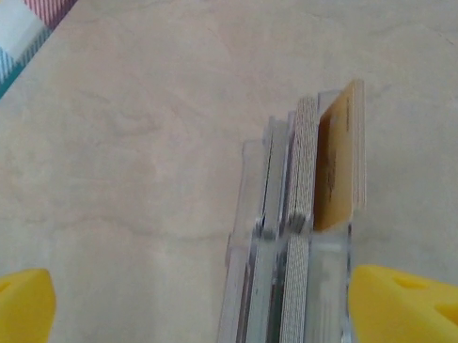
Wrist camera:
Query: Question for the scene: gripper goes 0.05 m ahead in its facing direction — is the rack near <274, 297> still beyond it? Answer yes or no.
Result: yes
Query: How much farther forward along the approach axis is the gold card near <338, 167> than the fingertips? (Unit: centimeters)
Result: about 13 cm
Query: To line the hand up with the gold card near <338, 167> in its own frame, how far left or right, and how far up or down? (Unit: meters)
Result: right by 0.09 m, down by 0.04 m
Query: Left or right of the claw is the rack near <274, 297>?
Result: right
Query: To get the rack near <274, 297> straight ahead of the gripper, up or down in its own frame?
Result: down
